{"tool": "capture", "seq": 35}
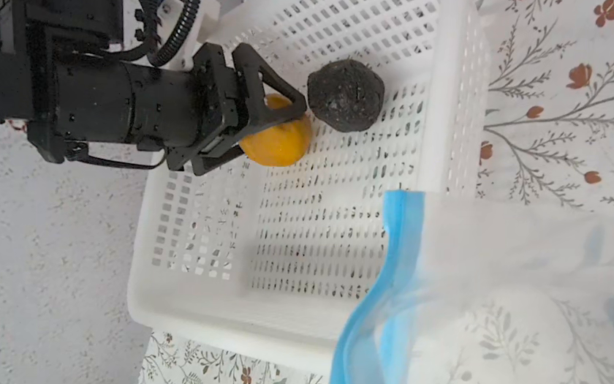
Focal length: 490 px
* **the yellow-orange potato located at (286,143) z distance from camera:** 18 inches.
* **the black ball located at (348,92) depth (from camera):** 15 inches.
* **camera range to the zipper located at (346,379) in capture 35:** 4 inches.
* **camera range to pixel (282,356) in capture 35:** 11 inches.
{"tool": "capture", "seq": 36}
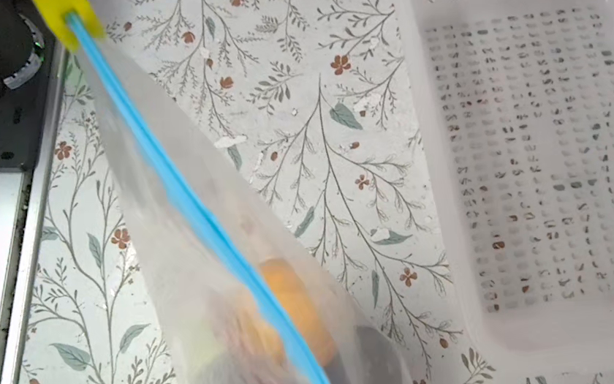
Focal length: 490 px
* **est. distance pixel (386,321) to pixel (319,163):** 6 inches.
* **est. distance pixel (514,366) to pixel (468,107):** 9 inches.
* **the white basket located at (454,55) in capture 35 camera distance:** 10 inches.
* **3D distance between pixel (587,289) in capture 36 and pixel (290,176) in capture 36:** 10 inches.
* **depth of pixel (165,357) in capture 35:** 24 inches.
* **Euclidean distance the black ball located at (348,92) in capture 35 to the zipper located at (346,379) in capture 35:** 12 inches.
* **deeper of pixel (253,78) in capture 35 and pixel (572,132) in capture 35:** Pixel (253,78) in capture 35.
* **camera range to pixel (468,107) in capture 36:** 17 inches.
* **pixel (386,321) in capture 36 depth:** 15 inches.
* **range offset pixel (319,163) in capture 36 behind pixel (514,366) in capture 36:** 7 inches.
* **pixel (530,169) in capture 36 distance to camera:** 16 inches.
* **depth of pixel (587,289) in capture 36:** 15 inches.
